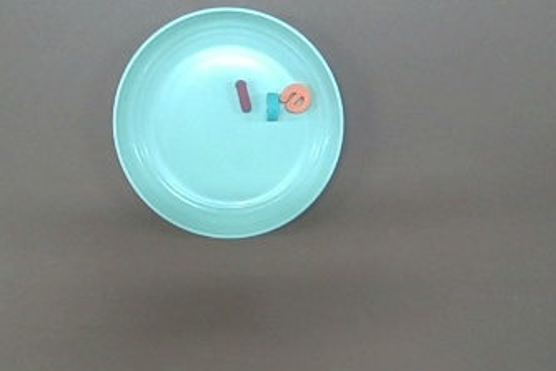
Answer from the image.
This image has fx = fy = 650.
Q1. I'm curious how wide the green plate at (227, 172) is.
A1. Probably around 20 cm.

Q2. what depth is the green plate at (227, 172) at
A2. Estimated at 58 cm.

